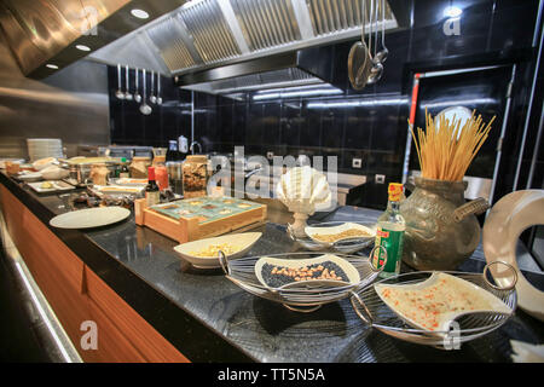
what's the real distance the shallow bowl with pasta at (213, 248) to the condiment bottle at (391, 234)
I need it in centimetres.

The shallow bowl with pasta at (213, 248) and the condiment bottle at (391, 234) are 46.1 cm apart.

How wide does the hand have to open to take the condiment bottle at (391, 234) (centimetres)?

The real width of the condiment bottle at (391, 234) is roughly 6.6 cm.

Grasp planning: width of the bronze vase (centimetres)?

The real-world width of the bronze vase is close to 22.4 cm.

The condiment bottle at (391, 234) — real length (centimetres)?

Based on the photo, the length of the condiment bottle at (391, 234) is estimated at 23.5 cm.

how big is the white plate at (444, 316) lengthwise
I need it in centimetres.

The object referred to as the white plate at (444, 316) is roughly 26.0 cm long.

